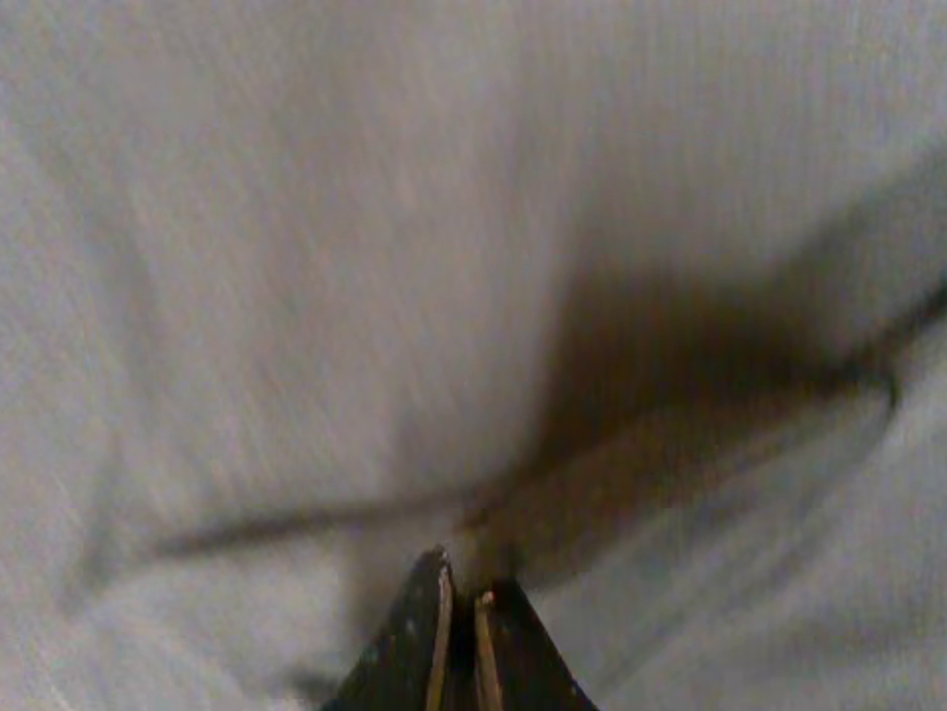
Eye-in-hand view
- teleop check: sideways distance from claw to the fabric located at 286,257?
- Left by 1.5 in.
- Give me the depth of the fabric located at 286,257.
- About 5.5 in.
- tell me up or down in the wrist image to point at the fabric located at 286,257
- Up.
